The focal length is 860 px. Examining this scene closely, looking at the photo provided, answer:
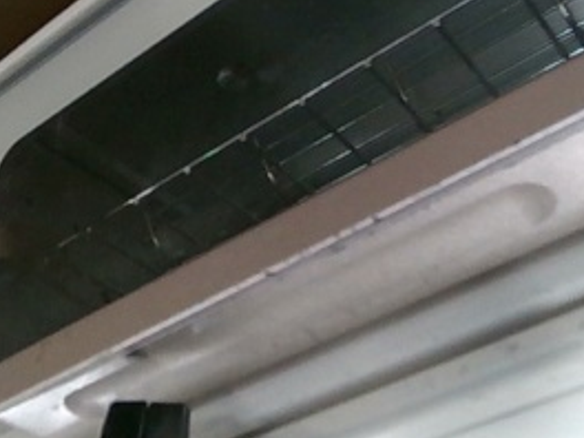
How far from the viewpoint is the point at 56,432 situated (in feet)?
0.569

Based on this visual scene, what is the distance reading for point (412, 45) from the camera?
23.0 cm

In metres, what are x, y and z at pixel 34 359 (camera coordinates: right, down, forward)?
(-0.051, 0.027, 0.166)

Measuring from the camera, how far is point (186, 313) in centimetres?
14.5

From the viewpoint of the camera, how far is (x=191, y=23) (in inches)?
9.81

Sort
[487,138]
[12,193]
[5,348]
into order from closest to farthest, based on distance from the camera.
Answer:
[487,138] < [5,348] < [12,193]

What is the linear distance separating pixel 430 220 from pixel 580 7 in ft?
0.310

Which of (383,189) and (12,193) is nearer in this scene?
(383,189)

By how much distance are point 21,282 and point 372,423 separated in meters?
0.134

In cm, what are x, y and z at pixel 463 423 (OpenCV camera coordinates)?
(2.9, 3.5, 15.5)

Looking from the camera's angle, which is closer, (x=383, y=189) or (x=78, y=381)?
(x=383, y=189)

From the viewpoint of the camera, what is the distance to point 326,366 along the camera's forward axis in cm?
15.7

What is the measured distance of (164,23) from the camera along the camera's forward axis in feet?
0.842

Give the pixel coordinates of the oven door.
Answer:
[381,76]

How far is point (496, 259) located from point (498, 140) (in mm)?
24

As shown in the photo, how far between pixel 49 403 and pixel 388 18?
134mm

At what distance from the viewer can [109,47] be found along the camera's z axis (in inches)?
10.57

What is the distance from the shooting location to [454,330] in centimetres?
14.7
